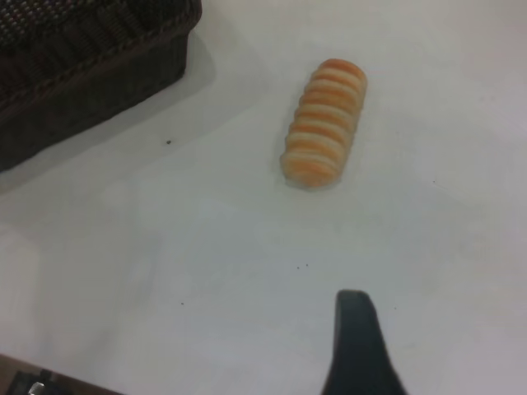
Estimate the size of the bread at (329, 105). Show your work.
True size ≈ 13.5 cm
Edge pixels: (305, 186), (344, 60)
Size in pixels = sqrt((344 - 305)^2 + (186 - 60)^2) = 132 px
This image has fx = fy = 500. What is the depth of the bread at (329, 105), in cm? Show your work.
Depth = focal length * true size / size in pixels = 500 * 13.5 / 132 = 51.1 cm
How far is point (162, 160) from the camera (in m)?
0.523
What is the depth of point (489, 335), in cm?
44.2
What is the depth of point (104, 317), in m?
0.455
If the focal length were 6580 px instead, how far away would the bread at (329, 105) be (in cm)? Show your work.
Depth = focal length * true size / size in pixels = 6580 * 13.5 / 132 = 673.0 cm
